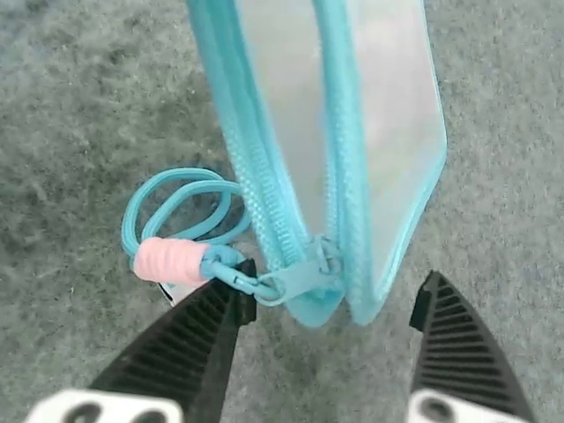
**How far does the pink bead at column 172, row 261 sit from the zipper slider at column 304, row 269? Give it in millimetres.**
approximately 40 mm

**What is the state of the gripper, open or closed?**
The gripper is open.

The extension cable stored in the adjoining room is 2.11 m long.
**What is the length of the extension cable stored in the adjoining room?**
The extension cable is 2.11 m long.

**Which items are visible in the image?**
The image shows a translucent pouch with light blue zipped edging, a looped blue cord with a pink cylindrical piece, two dark gripper fingers, and a mottled grey surface.

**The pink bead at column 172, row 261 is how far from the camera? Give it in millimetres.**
approximately 120 mm

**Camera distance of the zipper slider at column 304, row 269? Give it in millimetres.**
approximately 119 mm

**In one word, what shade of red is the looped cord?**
Blue

